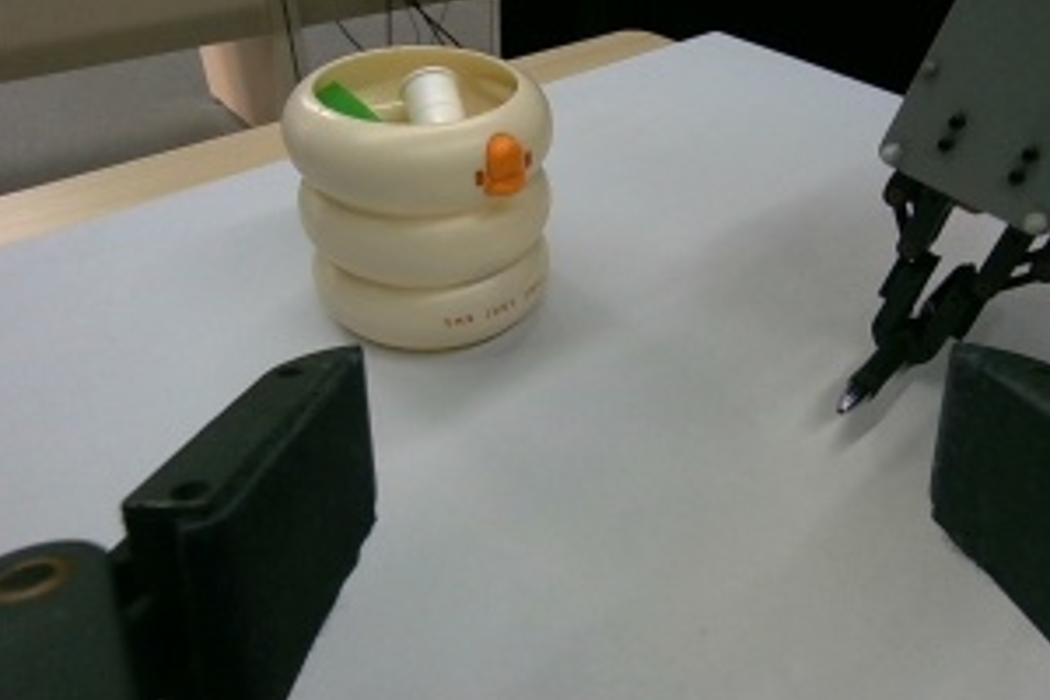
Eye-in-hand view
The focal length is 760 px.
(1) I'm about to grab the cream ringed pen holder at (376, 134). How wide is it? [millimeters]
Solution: Maybe 96 mm.
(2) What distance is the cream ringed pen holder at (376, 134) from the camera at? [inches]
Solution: Roughly 10.2 in from the viewpoint.
